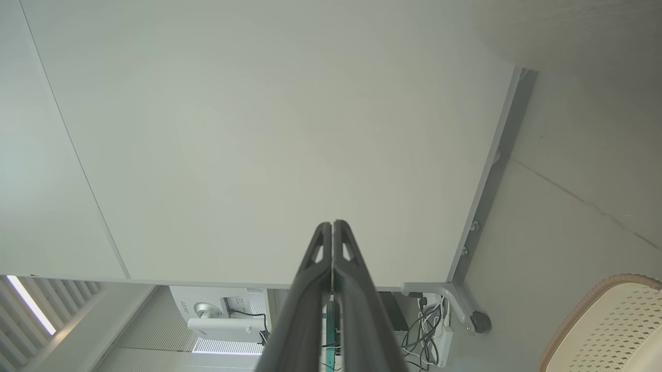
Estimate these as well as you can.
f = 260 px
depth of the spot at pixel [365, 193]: 725 mm
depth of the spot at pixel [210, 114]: 622 mm
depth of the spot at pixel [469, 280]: 851 mm
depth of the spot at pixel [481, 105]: 632 mm
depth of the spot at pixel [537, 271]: 570 mm
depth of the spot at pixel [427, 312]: 1129 mm
